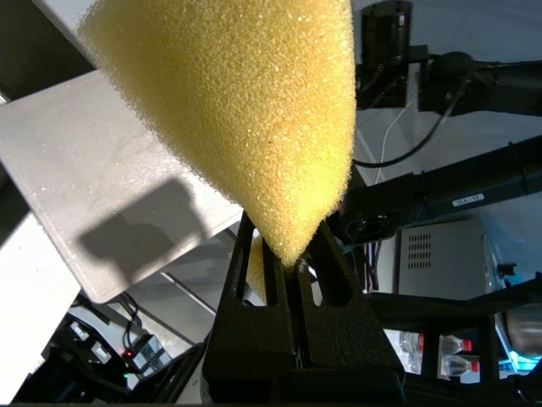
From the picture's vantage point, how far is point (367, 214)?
60.0 cm

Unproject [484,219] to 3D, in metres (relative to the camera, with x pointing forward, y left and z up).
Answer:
(1.333, -0.749, -0.057)

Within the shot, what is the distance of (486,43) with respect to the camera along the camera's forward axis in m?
0.91

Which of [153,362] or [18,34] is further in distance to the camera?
[153,362]

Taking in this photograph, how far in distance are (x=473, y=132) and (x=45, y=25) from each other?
1.08 meters

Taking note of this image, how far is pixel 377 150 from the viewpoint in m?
1.22

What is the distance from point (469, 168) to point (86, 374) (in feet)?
3.37

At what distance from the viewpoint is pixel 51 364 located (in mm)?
934

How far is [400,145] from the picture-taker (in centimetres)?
117.9

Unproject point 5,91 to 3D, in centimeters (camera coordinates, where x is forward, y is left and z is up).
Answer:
(57.9, 44.1, 18.6)

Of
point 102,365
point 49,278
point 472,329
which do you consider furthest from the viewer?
point 102,365

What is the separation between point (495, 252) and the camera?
143.9 cm

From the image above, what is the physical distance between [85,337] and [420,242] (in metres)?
1.17

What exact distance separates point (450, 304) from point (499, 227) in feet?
4.00

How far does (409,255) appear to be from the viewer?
1357 millimetres

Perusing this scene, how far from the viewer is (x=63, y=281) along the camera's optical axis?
411 mm

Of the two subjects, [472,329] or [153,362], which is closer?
[472,329]
